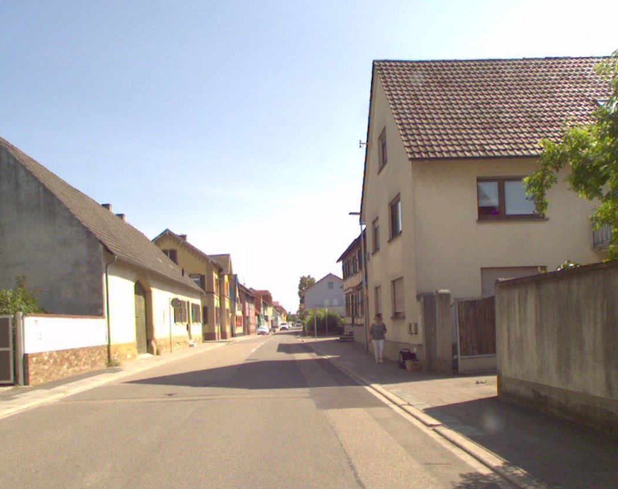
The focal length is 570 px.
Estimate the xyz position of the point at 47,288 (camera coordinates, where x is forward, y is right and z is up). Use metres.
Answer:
(21.75, -10.24, -1.72)

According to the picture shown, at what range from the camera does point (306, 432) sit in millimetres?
7613

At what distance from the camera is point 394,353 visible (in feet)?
62.8

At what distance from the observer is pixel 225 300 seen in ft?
215

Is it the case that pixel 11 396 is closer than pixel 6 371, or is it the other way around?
pixel 11 396

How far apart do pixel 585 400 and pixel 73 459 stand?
21.0ft

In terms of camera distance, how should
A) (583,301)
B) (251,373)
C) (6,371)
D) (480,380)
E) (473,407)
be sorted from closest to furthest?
1. (583,301)
2. (473,407)
3. (480,380)
4. (6,371)
5. (251,373)

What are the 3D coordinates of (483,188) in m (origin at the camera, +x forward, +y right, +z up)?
(17.08, 5.08, 1.52)

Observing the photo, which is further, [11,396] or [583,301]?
[11,396]

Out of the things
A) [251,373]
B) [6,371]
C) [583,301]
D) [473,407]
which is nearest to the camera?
[583,301]

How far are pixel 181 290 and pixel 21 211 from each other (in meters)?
17.8

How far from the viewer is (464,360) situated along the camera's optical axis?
13863 mm

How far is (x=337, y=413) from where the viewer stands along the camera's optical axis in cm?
912

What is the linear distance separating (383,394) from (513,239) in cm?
721

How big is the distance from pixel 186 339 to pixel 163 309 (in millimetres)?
7592

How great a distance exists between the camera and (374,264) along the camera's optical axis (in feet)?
76.0

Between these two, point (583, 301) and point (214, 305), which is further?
point (214, 305)

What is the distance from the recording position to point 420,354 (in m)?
15.6

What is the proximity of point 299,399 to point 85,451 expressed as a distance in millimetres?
4946

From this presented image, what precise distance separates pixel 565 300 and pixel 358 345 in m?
24.3

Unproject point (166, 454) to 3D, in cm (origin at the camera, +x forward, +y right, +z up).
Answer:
(649, -173, -249)

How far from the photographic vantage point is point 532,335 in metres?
8.71

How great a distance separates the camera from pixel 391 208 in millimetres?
20313
